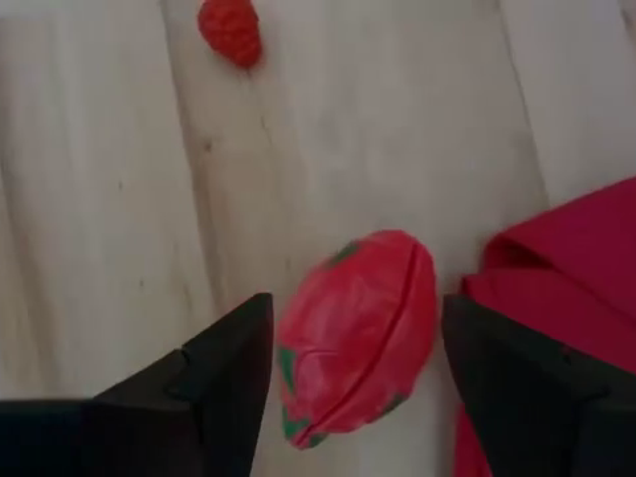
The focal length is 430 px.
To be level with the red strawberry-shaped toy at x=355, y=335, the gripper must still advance 0.6cm.
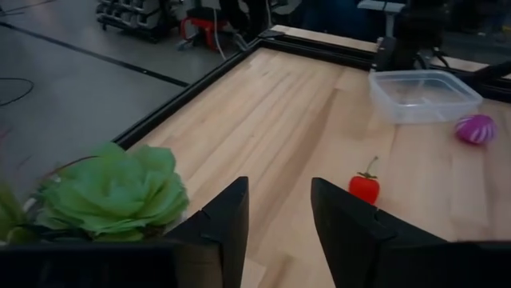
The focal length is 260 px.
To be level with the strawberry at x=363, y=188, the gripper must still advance 20.5cm.
